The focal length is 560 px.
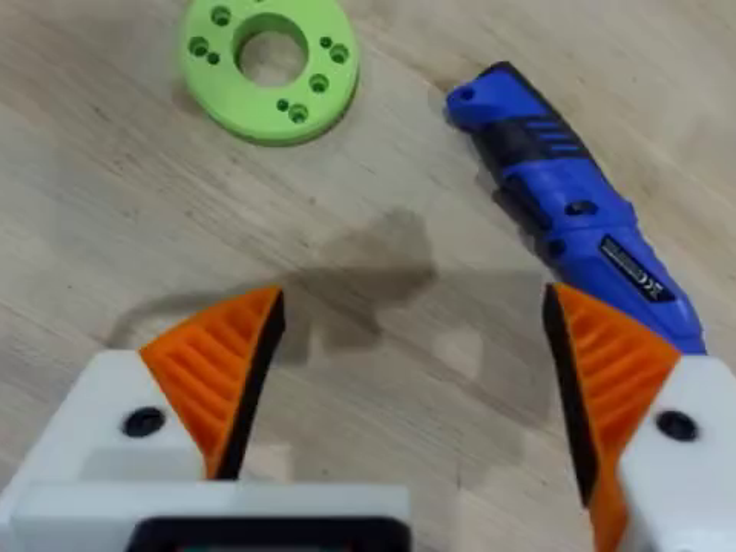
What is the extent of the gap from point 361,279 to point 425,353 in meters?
0.06

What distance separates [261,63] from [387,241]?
11.7 cm

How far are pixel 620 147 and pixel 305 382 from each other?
0.23m

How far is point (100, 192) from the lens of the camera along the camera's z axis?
0.967 ft

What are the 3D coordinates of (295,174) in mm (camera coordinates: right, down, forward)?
(-39, -56, 307)

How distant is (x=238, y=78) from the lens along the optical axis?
284 mm

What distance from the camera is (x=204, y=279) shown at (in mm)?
301

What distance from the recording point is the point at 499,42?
32.2 centimetres

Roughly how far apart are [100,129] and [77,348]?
113mm

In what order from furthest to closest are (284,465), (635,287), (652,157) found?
(652,157) → (284,465) → (635,287)

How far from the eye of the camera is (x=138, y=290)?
297mm

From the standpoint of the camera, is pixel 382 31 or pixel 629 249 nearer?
pixel 629 249

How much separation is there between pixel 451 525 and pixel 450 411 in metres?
0.06

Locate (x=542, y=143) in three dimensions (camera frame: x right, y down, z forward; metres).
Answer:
(0.091, -0.069, 0.287)

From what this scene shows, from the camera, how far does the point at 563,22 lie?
327 mm

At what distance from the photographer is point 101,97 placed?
0.29m

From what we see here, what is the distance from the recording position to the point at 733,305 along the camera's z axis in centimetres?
34.0

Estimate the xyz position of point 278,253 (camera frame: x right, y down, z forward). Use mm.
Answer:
(-48, -12, 306)

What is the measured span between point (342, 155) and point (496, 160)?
0.08 m

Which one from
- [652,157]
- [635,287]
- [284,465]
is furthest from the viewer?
[652,157]

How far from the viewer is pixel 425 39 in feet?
1.04

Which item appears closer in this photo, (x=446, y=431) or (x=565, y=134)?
(x=565, y=134)

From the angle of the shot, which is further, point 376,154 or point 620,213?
point 376,154
